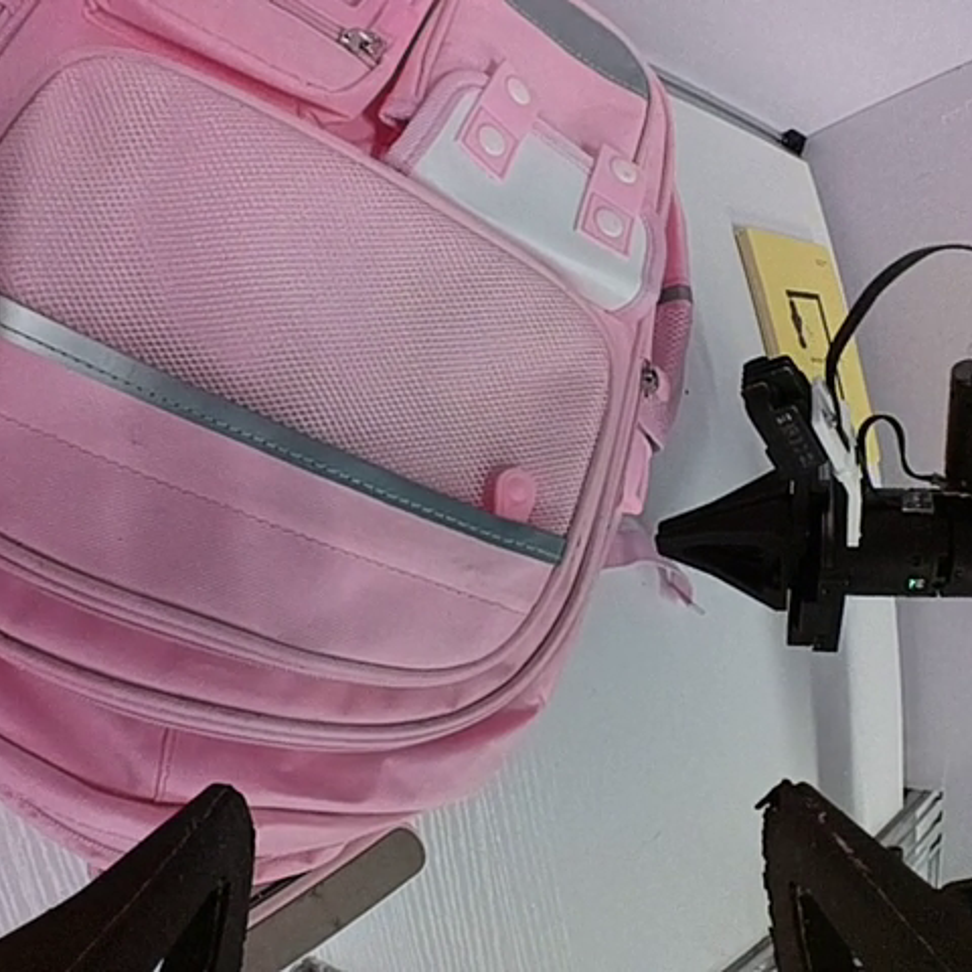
Operator: Assess: does a 0.3m forward motion of the gripper take the fingertips past the bag located at <288, 302>? True or false?
Robot: true
Operator: Direction check: does moving the pink plastic strap buckle located at <501, 120> to the bag located at <288, 302> mean going left or right in the image?
Robot: left
Operator: To put the pink plastic strap buckle located at <501, 120> at the bag located at <288, 302>, which way in the frame must it move? Answer with up or down.
Robot: down
